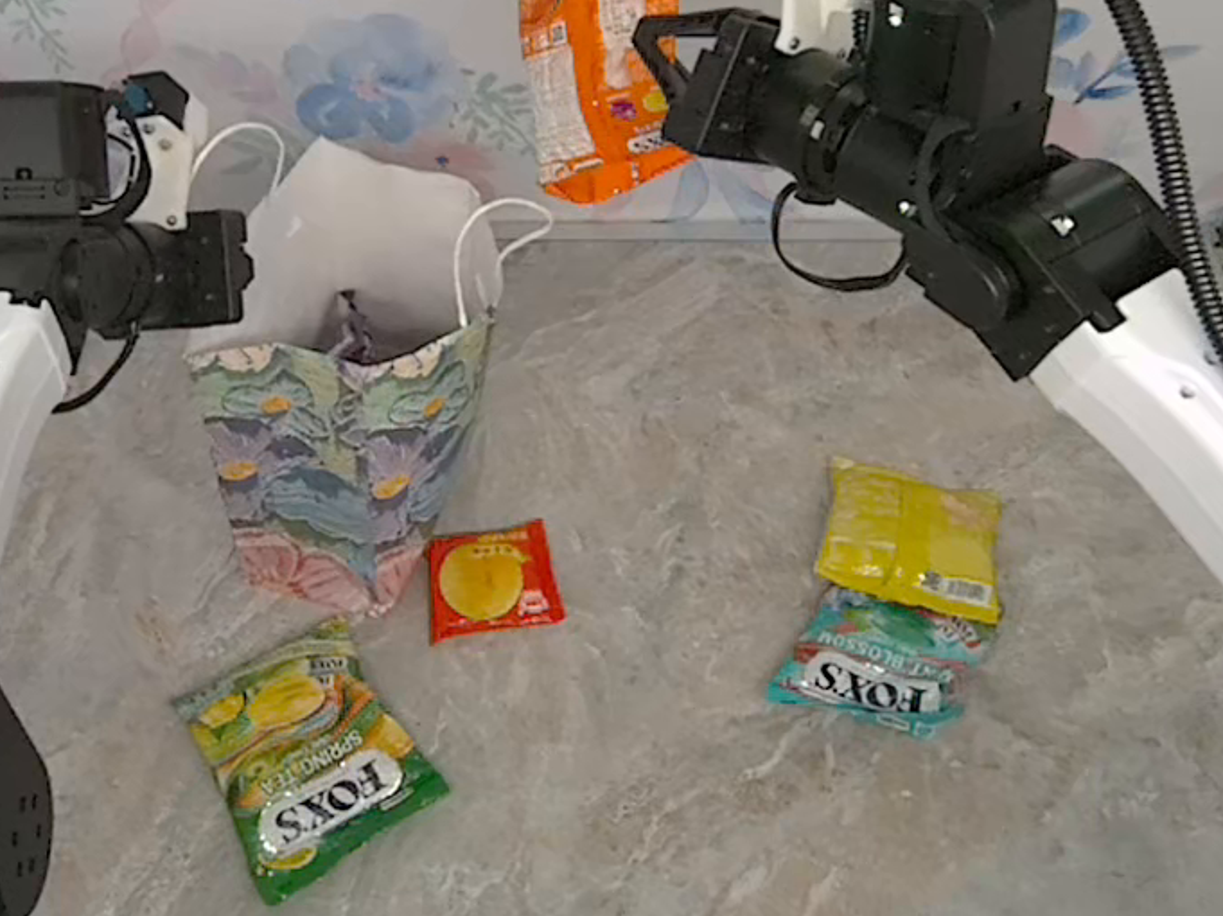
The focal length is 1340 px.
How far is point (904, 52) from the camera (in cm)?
53.5
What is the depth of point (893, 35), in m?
0.535
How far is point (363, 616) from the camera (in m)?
0.980
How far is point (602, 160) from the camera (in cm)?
74.6
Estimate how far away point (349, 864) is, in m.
0.867
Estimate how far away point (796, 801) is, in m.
0.900
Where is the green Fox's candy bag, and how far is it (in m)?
(316, 769), 0.882 m
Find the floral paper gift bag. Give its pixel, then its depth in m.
(342, 412), 0.828 m
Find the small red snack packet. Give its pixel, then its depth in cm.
(487, 584), 98.9 cm
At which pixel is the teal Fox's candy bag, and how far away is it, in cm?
(900, 665), 91.9 cm
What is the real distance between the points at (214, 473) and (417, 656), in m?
0.205
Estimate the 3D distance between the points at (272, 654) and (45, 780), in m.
0.420
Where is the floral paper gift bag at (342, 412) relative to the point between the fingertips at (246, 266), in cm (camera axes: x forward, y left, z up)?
-4.5, -6.8, -9.3
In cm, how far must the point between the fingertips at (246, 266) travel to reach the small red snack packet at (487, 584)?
29.6
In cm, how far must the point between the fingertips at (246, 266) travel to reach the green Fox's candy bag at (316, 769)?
33.3
